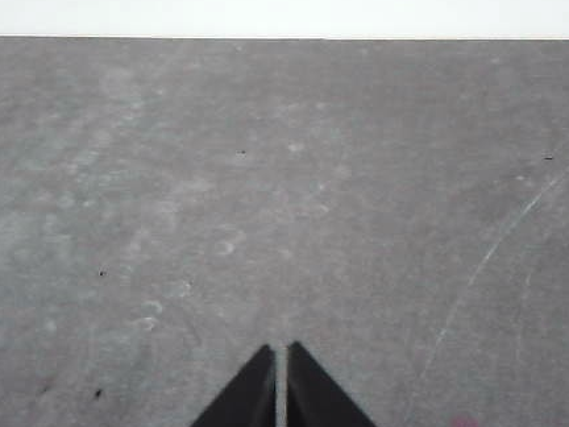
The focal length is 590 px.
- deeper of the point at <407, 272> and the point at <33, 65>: the point at <33, 65>
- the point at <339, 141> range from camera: 47 cm
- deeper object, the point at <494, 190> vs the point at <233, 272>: the point at <494, 190>
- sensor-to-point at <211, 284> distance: 33 cm
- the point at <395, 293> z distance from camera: 32 cm
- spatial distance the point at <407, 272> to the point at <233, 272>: 10 cm
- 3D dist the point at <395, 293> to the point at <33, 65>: 50 cm
